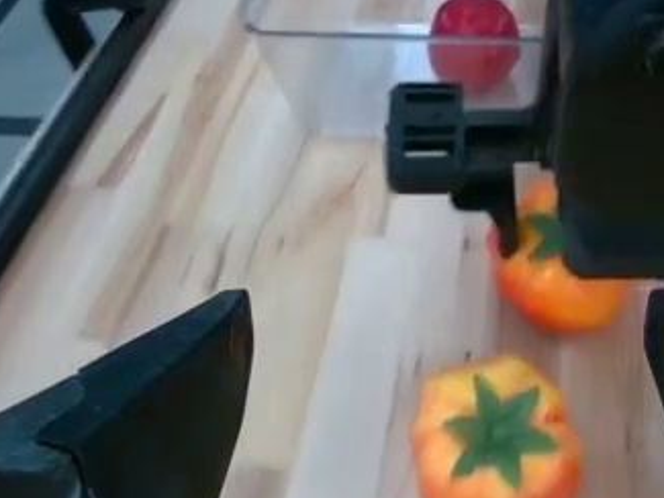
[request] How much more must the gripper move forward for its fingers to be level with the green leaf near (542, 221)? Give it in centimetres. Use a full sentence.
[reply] The gripper's remaining advance to be level with the green leaf near (542, 221) is 22.4 cm.
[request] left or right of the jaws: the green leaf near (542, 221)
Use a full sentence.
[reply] Relative to the end effector, the green leaf near (542, 221) falls on the right.
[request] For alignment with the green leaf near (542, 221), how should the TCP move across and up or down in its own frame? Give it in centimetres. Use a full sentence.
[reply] To line the gripper up with the green leaf near (542, 221) in its own frame, it should move 6.9 cm to the right and 6.8 cm down.
